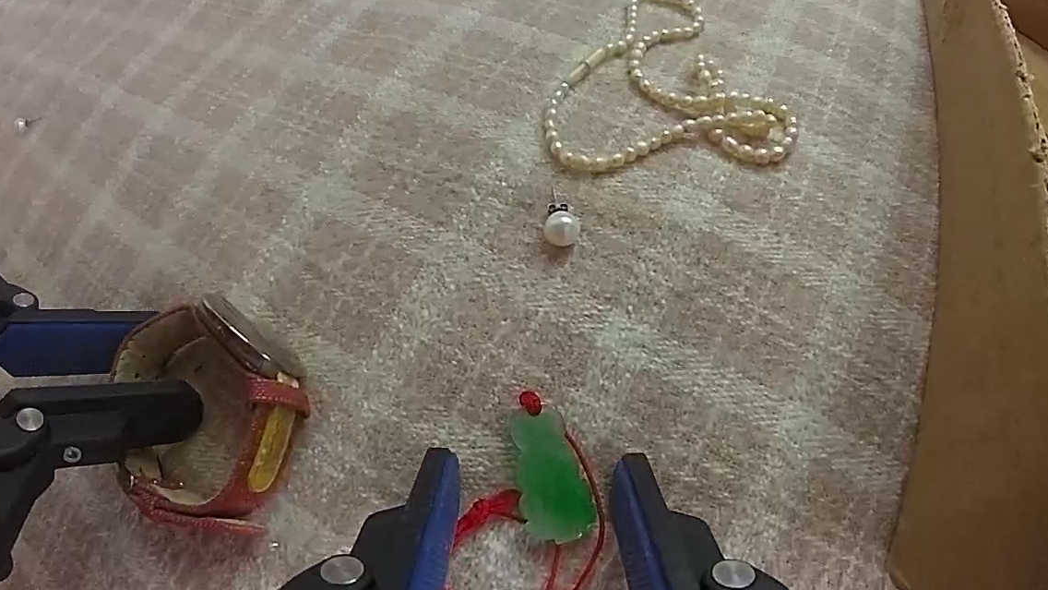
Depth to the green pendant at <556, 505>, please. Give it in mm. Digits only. 117
